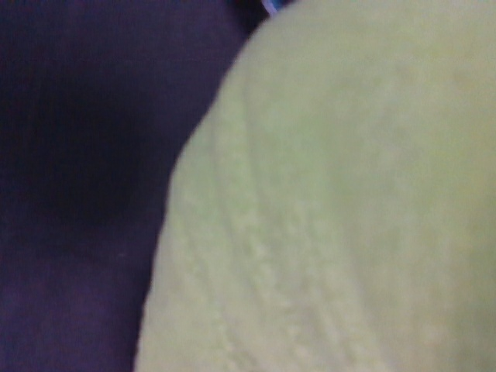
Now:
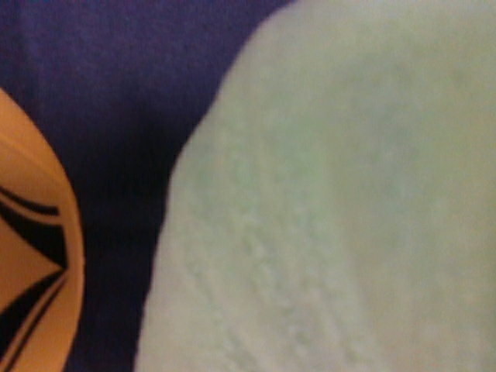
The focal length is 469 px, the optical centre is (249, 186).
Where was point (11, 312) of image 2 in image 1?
out of view
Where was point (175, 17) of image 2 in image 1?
out of view
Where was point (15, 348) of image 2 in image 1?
out of view
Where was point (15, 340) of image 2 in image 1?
out of view
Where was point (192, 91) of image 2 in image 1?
out of view
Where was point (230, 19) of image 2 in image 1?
out of view
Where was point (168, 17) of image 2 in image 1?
out of view
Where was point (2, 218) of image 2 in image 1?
out of view
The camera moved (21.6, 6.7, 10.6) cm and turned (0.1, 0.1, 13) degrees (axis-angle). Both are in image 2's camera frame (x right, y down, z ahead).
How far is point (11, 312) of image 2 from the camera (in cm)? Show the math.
Same point in image 1: out of view, so can't triangulate
Estimated depth ≈ 10.2 cm
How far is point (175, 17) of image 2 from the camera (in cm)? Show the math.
Same point in image 1: out of view, so can't triangulate
Estimated depth ≈ 19.0 cm
